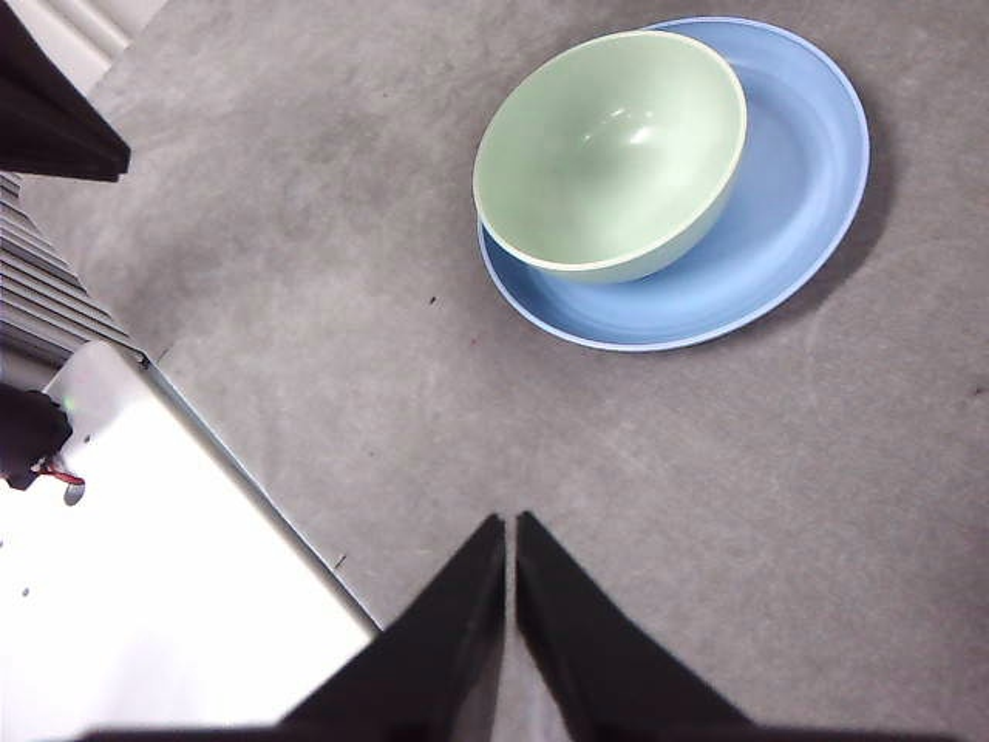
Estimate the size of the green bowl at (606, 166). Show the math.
True size ≈ 13.5 cm
Edges: (568, 277), (650, 32)
Size in the image = √((650 - 568)² + (277 - 32)²) = 258 px
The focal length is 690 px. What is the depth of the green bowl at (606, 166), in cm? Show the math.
Depth = focal length · true size / size in the image = 690 · 13.5 / 258 = 36.1 cm
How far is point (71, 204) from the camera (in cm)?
61.6
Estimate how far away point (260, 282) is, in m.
0.49
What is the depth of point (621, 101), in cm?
38.5
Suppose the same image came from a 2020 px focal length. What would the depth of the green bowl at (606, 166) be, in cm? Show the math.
Depth = focal length · true size / size in the image = 2020 · 13.5 / 258 = 105.7 cm
